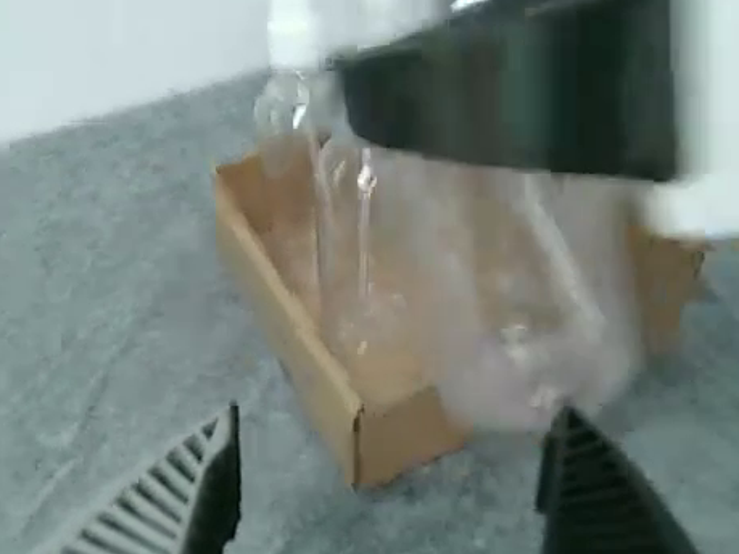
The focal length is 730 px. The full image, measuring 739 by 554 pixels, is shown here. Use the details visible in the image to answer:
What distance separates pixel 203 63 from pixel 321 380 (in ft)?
0.957

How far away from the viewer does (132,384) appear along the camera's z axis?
0.297 meters

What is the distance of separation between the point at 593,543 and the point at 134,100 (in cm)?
43.5

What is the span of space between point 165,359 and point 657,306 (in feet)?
0.652

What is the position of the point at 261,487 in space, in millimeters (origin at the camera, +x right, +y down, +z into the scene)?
(-40, 78, 263)

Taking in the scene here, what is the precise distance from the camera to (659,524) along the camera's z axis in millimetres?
96

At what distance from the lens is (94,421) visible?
285mm

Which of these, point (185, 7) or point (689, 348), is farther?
point (185, 7)

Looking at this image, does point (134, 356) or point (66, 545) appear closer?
point (66, 545)

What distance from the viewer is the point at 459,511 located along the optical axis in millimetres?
255

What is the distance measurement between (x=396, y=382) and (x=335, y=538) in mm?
67

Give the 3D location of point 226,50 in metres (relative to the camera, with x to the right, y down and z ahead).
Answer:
(-0.092, -0.145, 0.469)

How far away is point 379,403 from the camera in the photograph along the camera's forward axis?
234mm

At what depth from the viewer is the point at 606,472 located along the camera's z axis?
109mm

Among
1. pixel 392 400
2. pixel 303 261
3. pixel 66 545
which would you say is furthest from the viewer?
pixel 303 261

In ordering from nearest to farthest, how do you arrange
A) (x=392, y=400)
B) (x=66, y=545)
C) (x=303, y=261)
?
(x=66, y=545) → (x=392, y=400) → (x=303, y=261)

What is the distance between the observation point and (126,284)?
1.104 ft

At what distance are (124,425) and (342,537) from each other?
0.100 metres

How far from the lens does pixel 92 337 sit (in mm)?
314

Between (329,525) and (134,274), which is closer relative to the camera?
(329,525)

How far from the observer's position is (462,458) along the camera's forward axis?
0.881 ft

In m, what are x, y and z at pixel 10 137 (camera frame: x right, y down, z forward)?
(-0.222, -0.086, 0.440)
